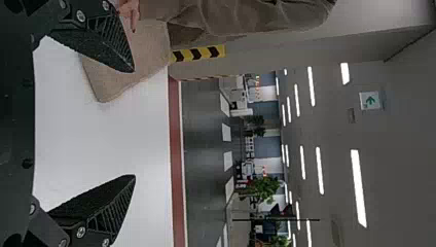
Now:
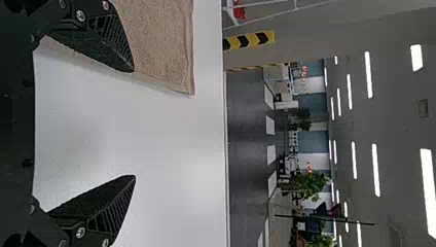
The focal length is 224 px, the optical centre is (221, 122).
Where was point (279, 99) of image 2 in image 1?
[234, 107]
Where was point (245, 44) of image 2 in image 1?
[197, 57]
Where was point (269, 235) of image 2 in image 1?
[228, 240]
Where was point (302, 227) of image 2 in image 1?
[260, 230]
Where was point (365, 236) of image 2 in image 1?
[313, 231]
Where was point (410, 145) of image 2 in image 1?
[344, 147]
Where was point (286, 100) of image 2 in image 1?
[241, 108]
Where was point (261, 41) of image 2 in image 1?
[213, 55]
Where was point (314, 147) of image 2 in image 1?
[268, 152]
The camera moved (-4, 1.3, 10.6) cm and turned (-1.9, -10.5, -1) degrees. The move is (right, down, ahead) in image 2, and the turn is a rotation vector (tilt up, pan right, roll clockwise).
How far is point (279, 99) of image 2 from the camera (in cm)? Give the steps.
In image 1: (234, 107)
Lens distortion: small
With the camera's turn undone = (234, 107) rotated by (1.9, 10.5, 1) degrees = (277, 100)
Disparity in x = 277 - 279 = -2 px, too small to triangulate
Depth by eye: about 906.1 cm
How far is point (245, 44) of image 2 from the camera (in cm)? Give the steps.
In image 1: (197, 57)
Lens distortion: small
With the camera's turn undone = (197, 57) rotated by (1.9, 10.5, 1) degrees = (239, 49)
Disparity in x = 239 - 245 = -6 px, too small to triangulate
Depth by eye: about 220.5 cm
